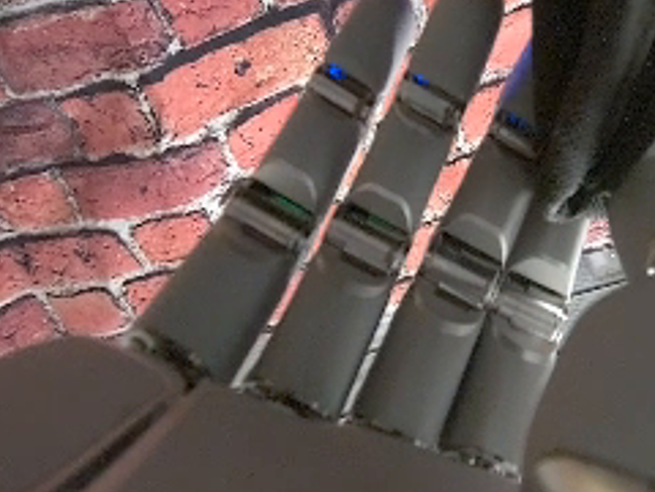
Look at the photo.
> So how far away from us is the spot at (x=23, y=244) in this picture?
0.788m
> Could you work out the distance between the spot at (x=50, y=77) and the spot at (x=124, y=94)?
0.069m
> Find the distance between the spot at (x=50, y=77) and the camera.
0.661m
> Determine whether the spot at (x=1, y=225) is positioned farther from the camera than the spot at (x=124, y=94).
yes
